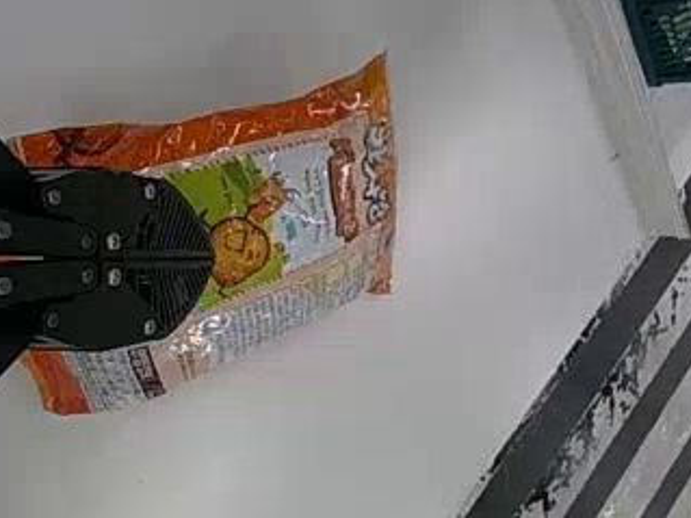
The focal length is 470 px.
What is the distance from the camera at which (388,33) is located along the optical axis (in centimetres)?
32.5

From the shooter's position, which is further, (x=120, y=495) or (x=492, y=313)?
(x=492, y=313)

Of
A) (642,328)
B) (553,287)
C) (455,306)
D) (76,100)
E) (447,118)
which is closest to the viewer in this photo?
(76,100)

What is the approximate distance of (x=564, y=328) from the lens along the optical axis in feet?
1.719

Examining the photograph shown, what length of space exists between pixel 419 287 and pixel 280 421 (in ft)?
0.507

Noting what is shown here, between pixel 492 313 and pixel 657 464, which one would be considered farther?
pixel 657 464

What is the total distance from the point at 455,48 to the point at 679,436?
3368 mm

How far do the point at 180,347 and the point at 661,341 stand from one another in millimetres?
2740

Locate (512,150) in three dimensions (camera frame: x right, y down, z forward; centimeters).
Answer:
(14.9, -9.7, 41.6)

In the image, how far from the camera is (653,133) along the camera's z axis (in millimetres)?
461

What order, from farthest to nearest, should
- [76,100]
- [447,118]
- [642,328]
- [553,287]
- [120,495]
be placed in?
[642,328] → [553,287] → [447,118] → [120,495] → [76,100]

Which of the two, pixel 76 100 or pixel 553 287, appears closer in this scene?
pixel 76 100

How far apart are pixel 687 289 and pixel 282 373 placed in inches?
107.08

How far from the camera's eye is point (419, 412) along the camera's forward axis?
1.430 ft

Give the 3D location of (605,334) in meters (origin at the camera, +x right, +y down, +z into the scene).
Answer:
(1.154, 0.337, 2.058)

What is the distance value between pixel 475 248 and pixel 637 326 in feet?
7.212

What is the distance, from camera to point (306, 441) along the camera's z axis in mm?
375

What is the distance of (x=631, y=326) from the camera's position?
2155 mm

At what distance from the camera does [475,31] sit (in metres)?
0.363

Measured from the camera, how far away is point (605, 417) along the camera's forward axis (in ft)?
7.377

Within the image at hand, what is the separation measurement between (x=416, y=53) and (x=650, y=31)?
272mm

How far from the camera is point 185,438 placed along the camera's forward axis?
0.321 metres

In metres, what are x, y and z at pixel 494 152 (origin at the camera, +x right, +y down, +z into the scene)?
(0.130, -0.093, 0.406)
